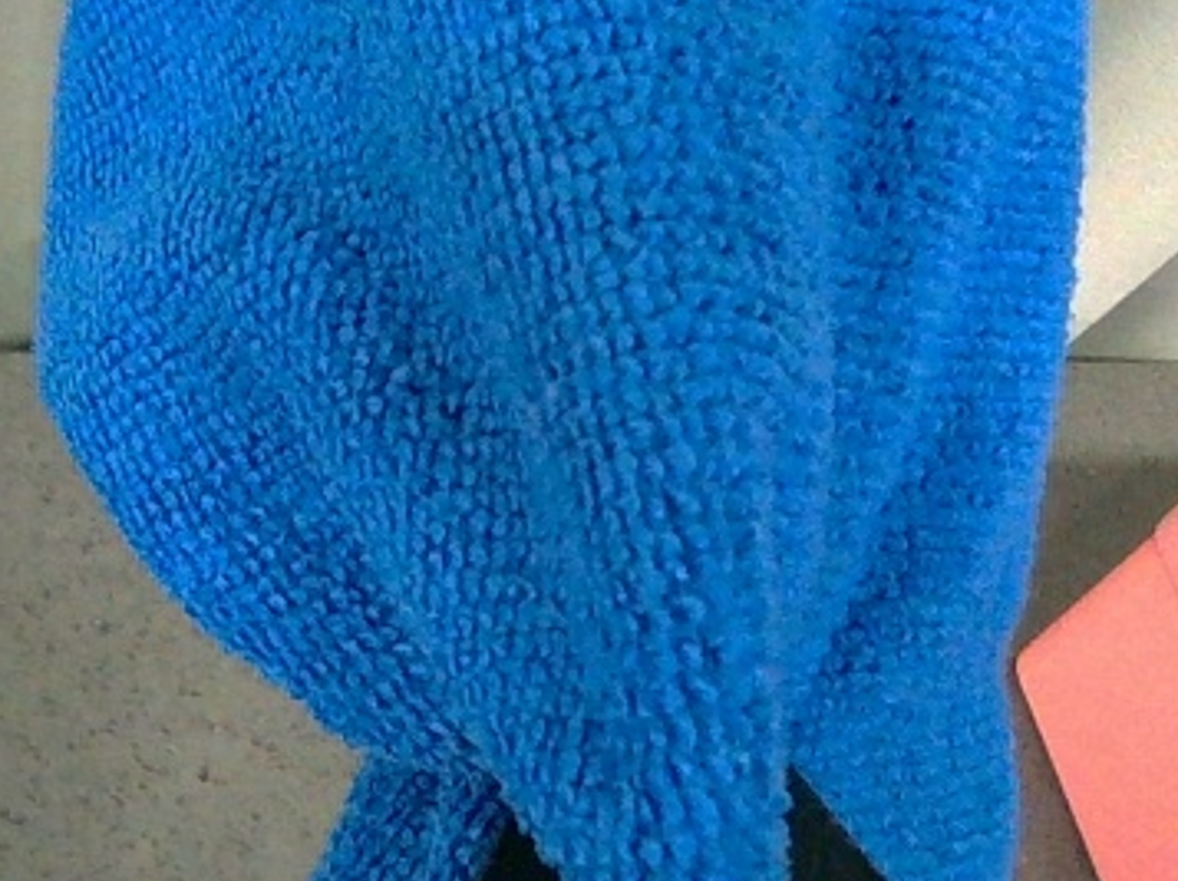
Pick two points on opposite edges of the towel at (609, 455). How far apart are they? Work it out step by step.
Physical span ≈ 8.9 cm
Edges: (77, 455), (1047, 455)
Span in the image = 1047 − 77 = 970 px
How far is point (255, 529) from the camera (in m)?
0.098
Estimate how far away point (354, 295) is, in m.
0.092
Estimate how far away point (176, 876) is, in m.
0.354
